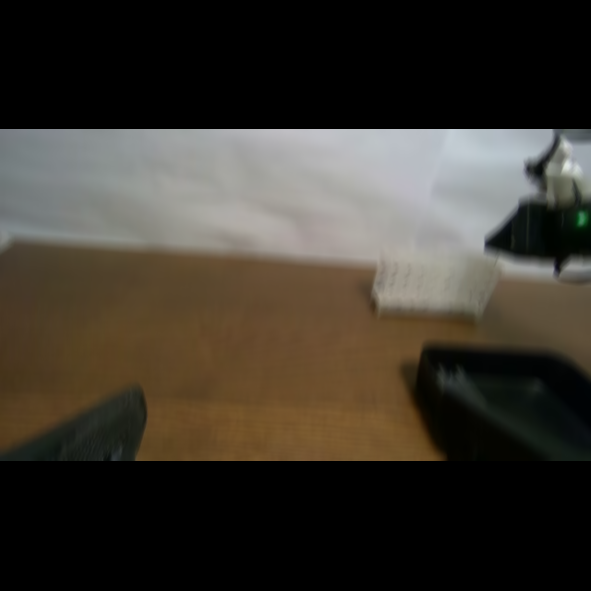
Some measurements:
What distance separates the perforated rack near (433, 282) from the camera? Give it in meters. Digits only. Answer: 0.460
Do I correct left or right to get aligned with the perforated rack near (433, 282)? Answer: right
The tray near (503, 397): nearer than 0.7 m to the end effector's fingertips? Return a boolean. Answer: true
